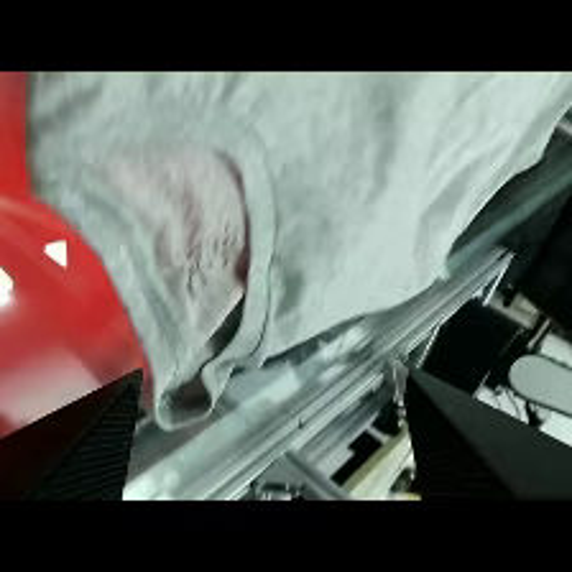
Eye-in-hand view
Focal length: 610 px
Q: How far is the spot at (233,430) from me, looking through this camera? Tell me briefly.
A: The spot at (233,430) appears at a camera distance of 439 mm.
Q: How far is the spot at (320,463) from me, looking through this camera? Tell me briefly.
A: The spot at (320,463) appears at a camera distance of 685 mm.
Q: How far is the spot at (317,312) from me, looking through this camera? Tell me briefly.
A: The spot at (317,312) appears at a camera distance of 418 mm.
